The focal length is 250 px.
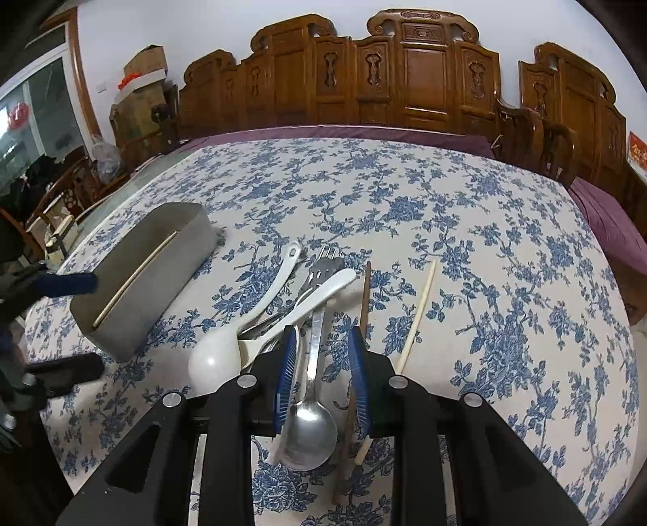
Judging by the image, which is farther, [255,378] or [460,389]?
[460,389]

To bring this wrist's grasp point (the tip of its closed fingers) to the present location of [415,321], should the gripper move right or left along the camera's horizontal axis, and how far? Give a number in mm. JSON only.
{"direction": "right", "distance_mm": 74}

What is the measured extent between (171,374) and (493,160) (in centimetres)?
65.5

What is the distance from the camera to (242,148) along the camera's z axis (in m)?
0.610

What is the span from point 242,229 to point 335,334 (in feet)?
0.651

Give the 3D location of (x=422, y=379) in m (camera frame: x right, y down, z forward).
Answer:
(0.073, 0.078, 0.159)

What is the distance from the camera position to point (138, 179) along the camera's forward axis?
2.156ft

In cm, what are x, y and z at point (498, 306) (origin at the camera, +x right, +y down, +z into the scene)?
(16.4, 3.1, 18.8)

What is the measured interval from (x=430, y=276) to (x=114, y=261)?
1.276ft

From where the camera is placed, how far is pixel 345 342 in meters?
0.190

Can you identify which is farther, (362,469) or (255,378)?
(362,469)

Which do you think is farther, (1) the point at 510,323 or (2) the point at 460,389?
(1) the point at 510,323

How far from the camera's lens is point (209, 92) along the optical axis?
4.151 feet

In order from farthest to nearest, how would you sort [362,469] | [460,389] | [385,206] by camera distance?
[385,206], [460,389], [362,469]

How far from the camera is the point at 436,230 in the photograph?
270 mm

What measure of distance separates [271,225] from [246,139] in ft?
3.428

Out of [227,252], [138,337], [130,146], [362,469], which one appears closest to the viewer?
[362,469]

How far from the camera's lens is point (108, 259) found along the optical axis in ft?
0.799

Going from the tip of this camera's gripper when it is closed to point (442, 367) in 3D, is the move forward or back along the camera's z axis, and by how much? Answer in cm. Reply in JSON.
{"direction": "forward", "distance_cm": 3.3}

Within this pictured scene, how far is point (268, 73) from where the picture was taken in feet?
3.482

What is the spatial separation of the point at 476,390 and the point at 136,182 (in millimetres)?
991

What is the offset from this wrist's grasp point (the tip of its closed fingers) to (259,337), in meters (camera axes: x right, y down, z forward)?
(-0.053, 0.016, 0.067)

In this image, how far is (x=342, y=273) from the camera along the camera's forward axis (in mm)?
186

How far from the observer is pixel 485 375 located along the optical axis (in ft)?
0.490

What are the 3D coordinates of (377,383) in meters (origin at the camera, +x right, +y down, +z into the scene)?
(0.019, 0.038, 0.080)

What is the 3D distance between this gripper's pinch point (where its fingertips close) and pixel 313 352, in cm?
5.7

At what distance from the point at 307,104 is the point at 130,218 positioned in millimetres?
1064
